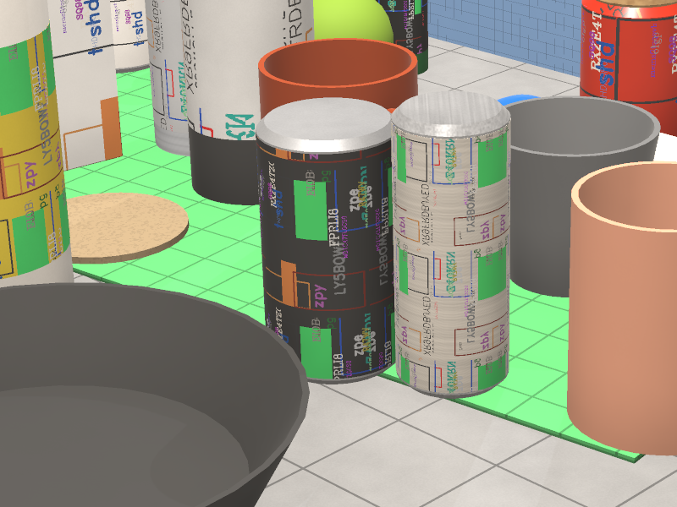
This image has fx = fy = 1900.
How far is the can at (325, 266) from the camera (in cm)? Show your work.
Physical span ≈ 13.4 cm
Edge pixels: (323, 98), (328, 384)
Apparent span = √((328 − 323)² + (384 − 98)²) = 286 px
Depth = focal length × physical span / apparent span = 1900 × 13.4 / 286 = 89.0 cm
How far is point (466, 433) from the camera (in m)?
0.851
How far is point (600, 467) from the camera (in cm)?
82.0
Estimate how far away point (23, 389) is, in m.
0.893
